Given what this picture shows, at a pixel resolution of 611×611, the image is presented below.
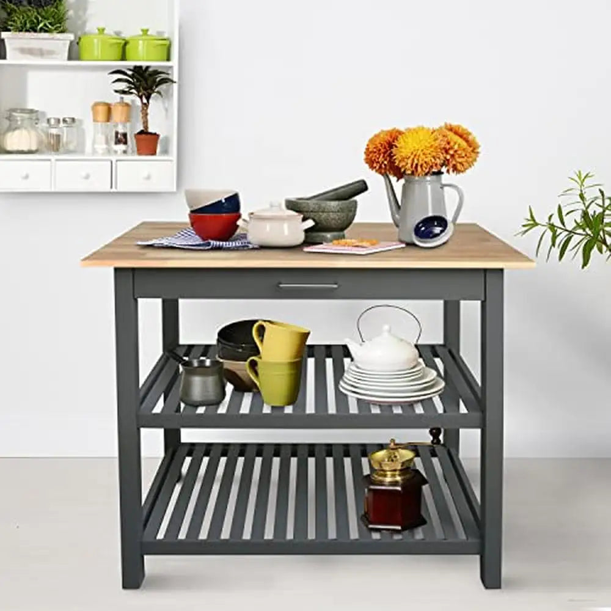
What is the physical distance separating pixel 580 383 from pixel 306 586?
5.00 ft

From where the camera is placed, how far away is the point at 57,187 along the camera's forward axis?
3699 millimetres

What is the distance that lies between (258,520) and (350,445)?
2.30ft

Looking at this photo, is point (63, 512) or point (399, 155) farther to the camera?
point (63, 512)

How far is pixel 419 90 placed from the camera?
3820 millimetres

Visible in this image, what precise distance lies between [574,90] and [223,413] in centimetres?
179

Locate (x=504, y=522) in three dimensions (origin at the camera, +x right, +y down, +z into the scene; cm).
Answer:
(57, 62, 335)

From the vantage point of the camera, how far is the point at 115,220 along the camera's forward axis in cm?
389

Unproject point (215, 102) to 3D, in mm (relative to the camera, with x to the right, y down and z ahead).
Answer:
(-296, -666, 3822)

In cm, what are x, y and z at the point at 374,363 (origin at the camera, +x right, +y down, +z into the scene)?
(17, 14, 288)

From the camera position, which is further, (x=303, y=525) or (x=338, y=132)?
(x=338, y=132)

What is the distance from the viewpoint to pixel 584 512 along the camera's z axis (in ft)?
11.3

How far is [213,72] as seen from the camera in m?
3.81

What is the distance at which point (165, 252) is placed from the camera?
2807 mm

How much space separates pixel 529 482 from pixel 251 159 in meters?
1.39

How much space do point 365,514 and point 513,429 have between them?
1.19 metres

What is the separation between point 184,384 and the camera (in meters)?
2.91

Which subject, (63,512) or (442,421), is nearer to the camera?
(442,421)

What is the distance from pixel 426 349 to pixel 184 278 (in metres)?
1.09

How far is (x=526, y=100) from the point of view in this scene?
3.83 meters

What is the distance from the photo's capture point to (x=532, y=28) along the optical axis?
380 cm
